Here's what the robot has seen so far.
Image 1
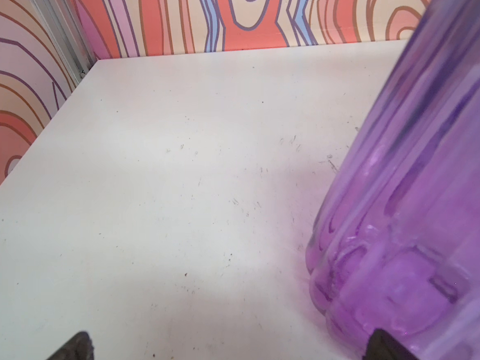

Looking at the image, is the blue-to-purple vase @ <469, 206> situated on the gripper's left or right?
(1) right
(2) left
1
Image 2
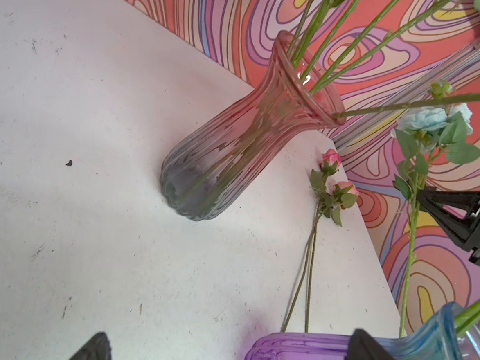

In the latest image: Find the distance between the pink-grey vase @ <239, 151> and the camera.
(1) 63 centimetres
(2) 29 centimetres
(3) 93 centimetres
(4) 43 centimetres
2
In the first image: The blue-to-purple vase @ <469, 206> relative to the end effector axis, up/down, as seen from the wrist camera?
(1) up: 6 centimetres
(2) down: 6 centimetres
1
